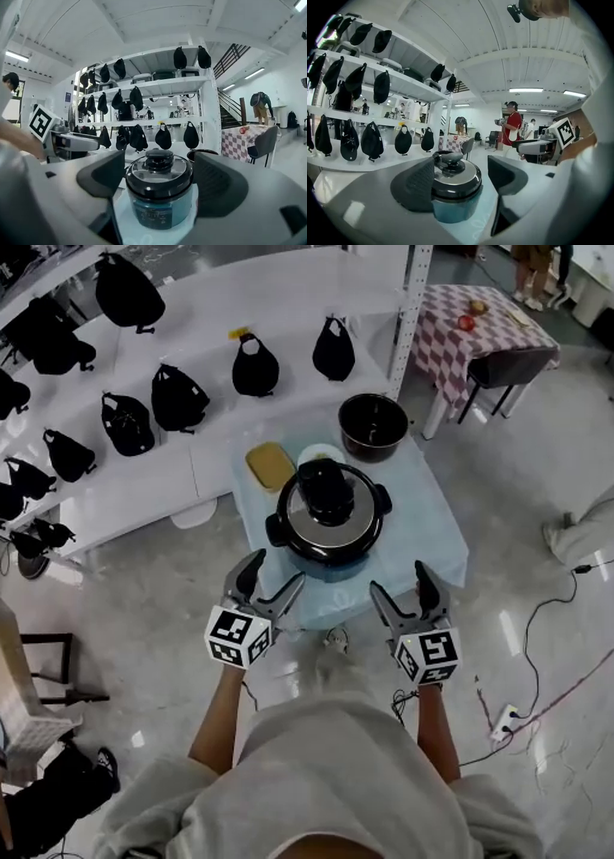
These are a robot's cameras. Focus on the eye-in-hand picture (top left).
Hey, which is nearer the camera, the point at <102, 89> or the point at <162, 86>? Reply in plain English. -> Should be the point at <162, 86>.
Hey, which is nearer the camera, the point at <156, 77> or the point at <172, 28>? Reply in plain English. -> Should be the point at <156, 77>.
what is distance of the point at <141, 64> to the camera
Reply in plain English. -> Close to 114.2 centimeters.
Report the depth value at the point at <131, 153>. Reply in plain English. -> I'd say 104.1 centimeters.
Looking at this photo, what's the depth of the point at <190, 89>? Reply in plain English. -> Somewhere near 116.7 centimeters.
